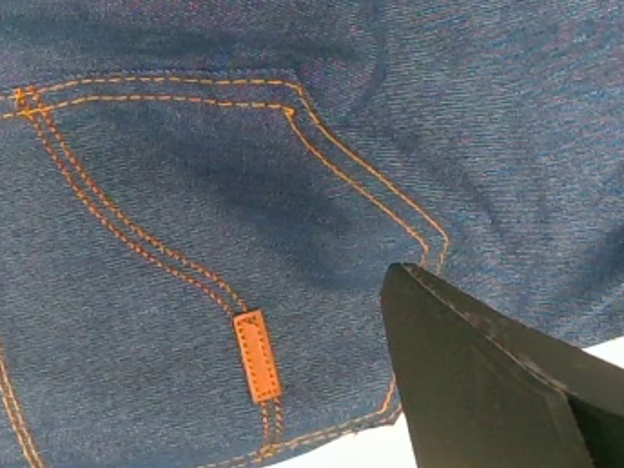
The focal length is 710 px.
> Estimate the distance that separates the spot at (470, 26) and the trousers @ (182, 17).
8.9 centimetres
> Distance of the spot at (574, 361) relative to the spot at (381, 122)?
Around 14.3 centimetres, point to point.
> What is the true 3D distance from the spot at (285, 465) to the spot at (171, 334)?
About 7.4 centimetres, straight-line.
